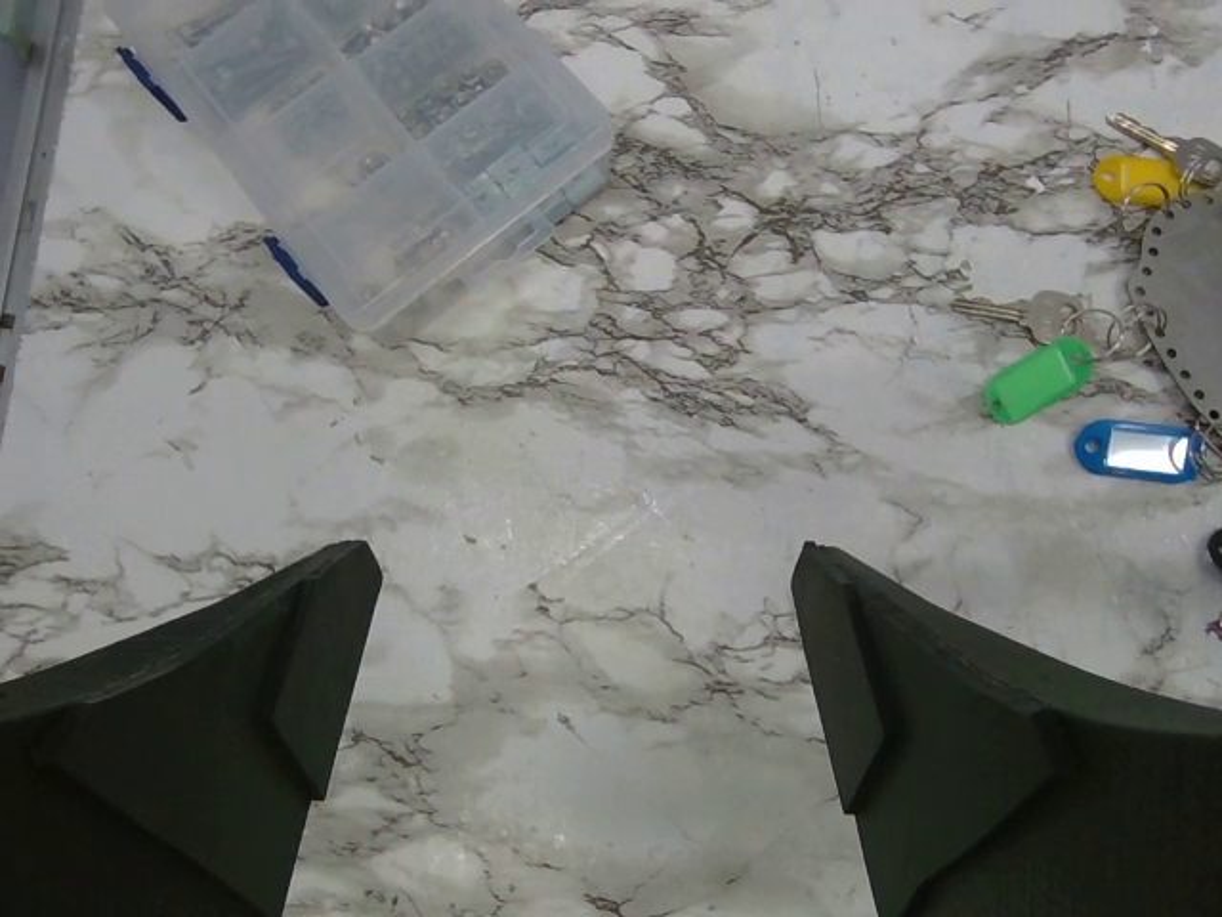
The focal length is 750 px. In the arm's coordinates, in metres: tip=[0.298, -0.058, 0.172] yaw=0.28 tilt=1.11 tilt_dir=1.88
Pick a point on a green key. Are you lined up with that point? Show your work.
Green key: at (1051, 373)
Spot straight below the gripper: (625, 605)
Error right in the image ≈ 0.173 m
Error up in the image ≈ 0.089 m
Image right, in the arm's axes = (cos(yaw), sin(yaw)) = (cos(0.28), sin(0.28)) = (0.961, 0.276)
Image up, in the arm's axes = (-sin(yaw), cos(yaw)) = (-0.276, 0.961)
Move = error right * image right + error up * image up = 0.173 * (0.961, 0.276) + 0.089 * (-0.276, 0.961) = (0.142, 0.133) m
Goal = tip + move = (0.298, -0.058) + (0.142, 0.133) = (0.440, 0.075) m
Distance to move = sqrt(0.142^2 + 0.133^2) = 0.195 m
Lined up (within 0.02 m)? 0.195 >= 0.02, so no
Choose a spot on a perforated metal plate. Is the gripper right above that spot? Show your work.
Perforated metal plate: at (1177, 277)
Spot straight below the gripper: (625, 605)
Error right in the image ≈ 0.235 m
Error up in the image ≈ 0.132 m
Image right, in the arm's axes = (cos(yaw), sin(yaw)) = (cos(0.28), sin(0.28)) = (0.961, 0.276)
Image up, in the arm's axes = (-sin(yaw), cos(yaw)) = (-0.276, 0.961)
Move = error right * image right + error up * image up = 0.235 * (0.961, 0.276) + 0.132 * (-0.276, 0.961) = (0.189, 0.192) m
Goal = tip + move = (0.298, -0.058) + (0.189, 0.192) = (0.487, 0.134) m
Distance to move = sqrt(0.189^2 + 0.192^2) = 0.269 m
Lined up (within 0.02 m)? 0.269 >= 0.02, so no
